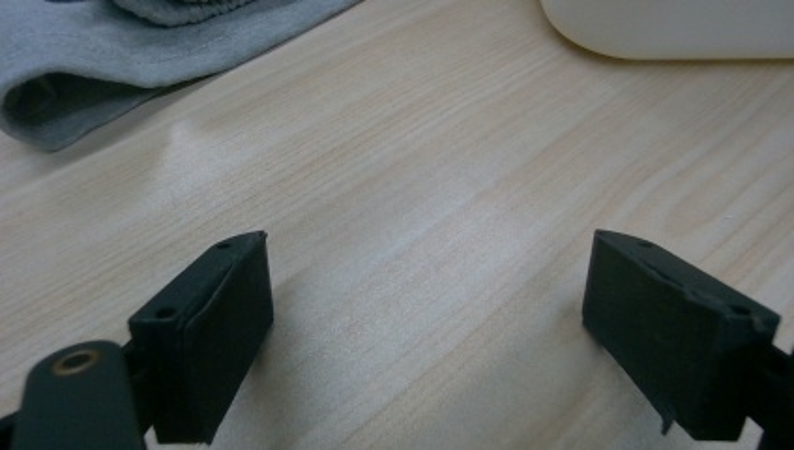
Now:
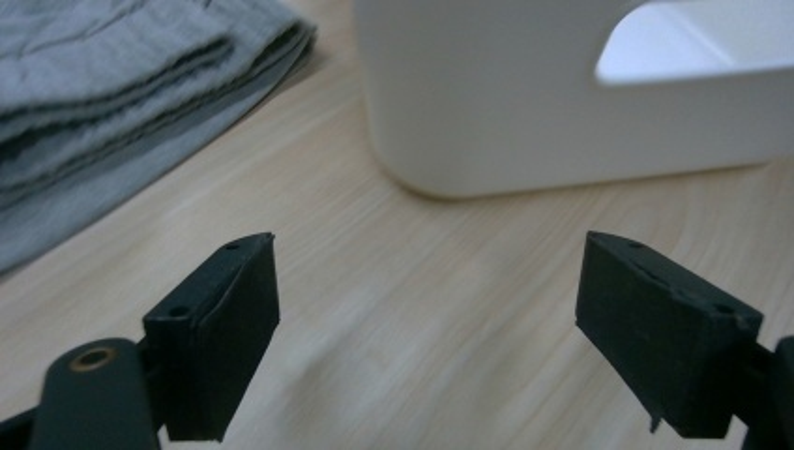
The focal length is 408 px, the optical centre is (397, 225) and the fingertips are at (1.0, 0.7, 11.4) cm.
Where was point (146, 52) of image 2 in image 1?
out of view
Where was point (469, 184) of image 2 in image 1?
[645, 45]
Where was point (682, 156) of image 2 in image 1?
out of view
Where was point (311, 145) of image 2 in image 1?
[471, 7]
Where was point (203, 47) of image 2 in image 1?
out of view
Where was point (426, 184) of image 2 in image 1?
[595, 42]
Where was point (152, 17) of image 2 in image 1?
out of view
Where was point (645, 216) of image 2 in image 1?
out of view
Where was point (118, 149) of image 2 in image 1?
out of view
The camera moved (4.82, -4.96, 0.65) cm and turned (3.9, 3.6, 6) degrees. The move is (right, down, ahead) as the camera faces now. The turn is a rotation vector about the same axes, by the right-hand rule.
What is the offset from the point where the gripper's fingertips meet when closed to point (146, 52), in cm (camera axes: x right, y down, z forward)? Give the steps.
Same point in image 1: out of view, so can't triangulate
Depth by eye ≈ 16.6 cm
Right of the camera = (x - centre x) · depth / focal length = (146 - 397) · 16.6 / 408 = -10.2 cm
Down from the camera = (y - centre y) · depth / focal length = (52 - 225) · 16.6 / 408 = -7.0 cm
Offset = (right, down, depth) - fingertips = (-10.2, -7.0, 16.6) - (1.0, 0.7, 11.4) = (-11.2, -7.7, 5.2) cm
Would the fingertips close on that exact spot? no
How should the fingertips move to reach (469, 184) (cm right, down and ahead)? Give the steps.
Same point in image 1: (645, 45)
Lens distortion: small
Without the rotation = (645, 45) rotated by (-3.9, -3.6, -6) degrees = (588, 61)
Parallax in y = 61 - 184 = -123 px
Pixels from centre = 61 - 225 = -164 px
Depth = (focal length · move down - pixels from centre · move ahead) / parallax = (408 · (-4.96) - (-164) · 0.65) / (-123) = (-2023.68 - (-106.6)) / (-123) = -1917.08 / (-123) = 15.6 cm
Right of the camera = (x - centre x) · depth / focal length = (469 - 397) · 15.6 / 408 = 2.8 cm
Down from the camera = (y - centre y) · depth / focal length = (184 - 225) · 15.6 / 408 = -1.6 cm
Offset = (right, down, depth) - fingertips = (2.8, -1.6, 15.6) - (1.0, 0.7, 11.4) = (1.8, -2.3, 4.2) cm
Would the fingertips close on that exact spot? no
